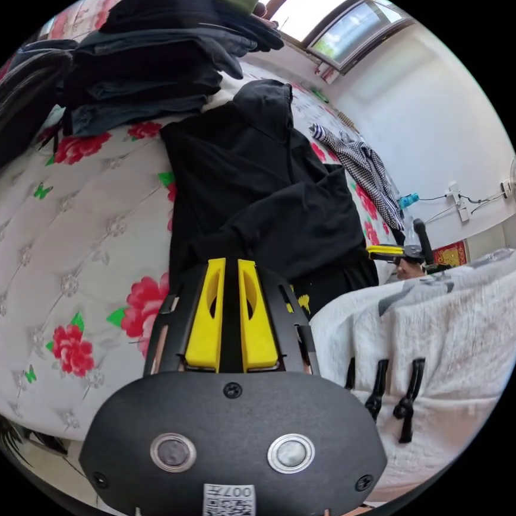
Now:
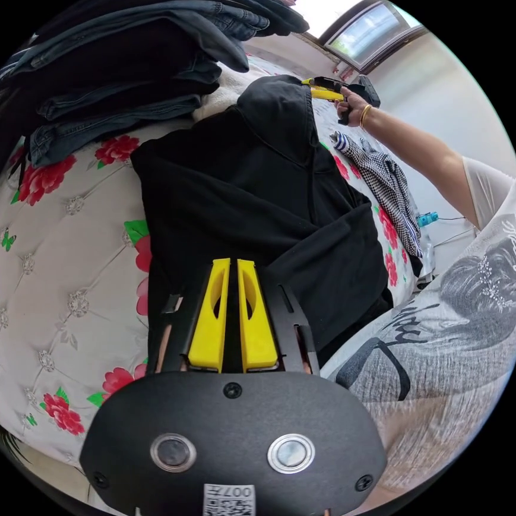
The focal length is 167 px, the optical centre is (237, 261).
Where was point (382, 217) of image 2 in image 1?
[359, 192]
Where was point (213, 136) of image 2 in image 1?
[218, 122]
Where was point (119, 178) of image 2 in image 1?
[151, 146]
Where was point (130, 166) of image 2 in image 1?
[159, 139]
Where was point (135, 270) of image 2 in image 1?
[167, 202]
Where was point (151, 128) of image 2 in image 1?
[169, 117]
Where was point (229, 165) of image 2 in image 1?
[230, 141]
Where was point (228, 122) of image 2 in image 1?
[227, 113]
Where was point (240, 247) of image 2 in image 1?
[237, 191]
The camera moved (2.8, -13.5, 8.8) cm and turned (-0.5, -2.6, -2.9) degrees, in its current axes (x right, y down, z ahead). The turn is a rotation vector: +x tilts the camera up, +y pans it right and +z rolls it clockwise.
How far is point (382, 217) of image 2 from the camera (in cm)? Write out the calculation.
In image 1: (359, 192)
Lens distortion: too large to triangulate
Estimated depth: about 57.9 cm
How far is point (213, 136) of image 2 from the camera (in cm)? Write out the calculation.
In image 1: (218, 122)
Lens distortion: too large to triangulate
Estimated depth: about 24.8 cm
